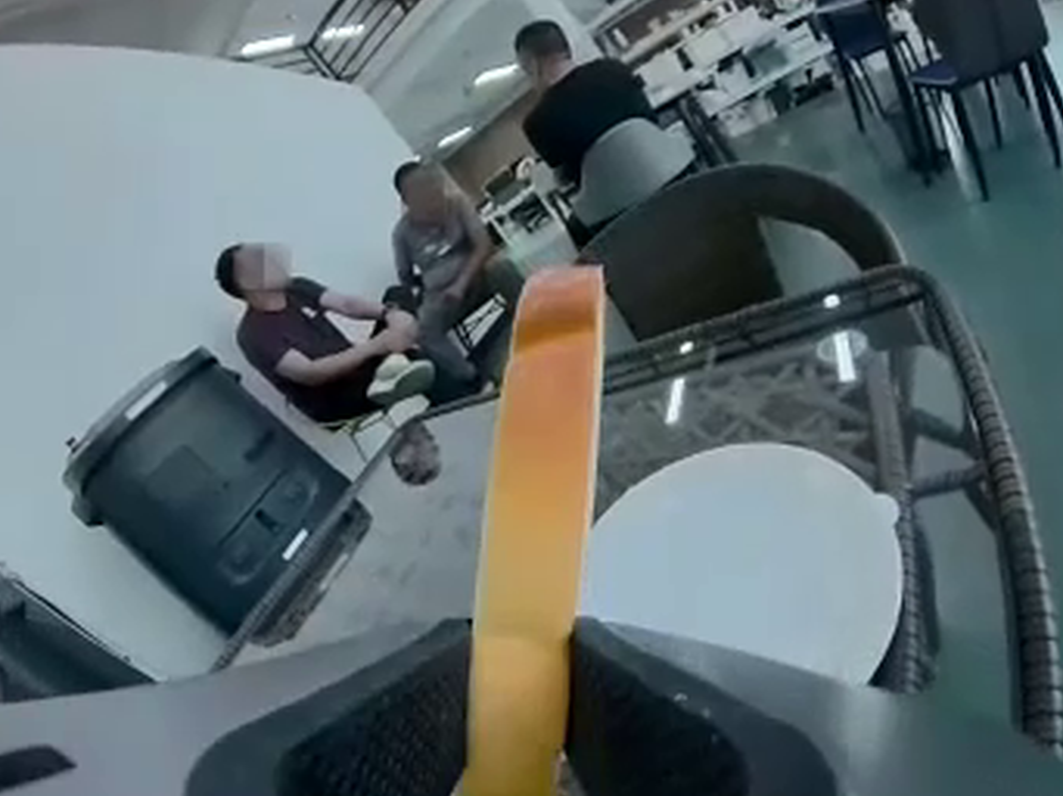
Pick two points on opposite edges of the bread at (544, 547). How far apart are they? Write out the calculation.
Physical size: about 2.3 cm
Edges: (483, 540), (585, 553)
Size in the image = sqrt((585 - 483)^2 + (553 - 540)^2) = 103 px
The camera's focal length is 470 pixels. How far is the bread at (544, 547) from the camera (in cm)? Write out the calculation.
Distance from the camera = focal length * physical size / size in the image = 470 * 2.3 / 103 = 10.5 cm
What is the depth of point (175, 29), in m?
4.06
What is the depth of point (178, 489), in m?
1.04
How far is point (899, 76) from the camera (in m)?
1.19
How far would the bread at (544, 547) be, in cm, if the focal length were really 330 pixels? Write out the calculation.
Distance from the camera = focal length * physical size / size in the image = 330 * 2.3 / 103 = 7.4 cm
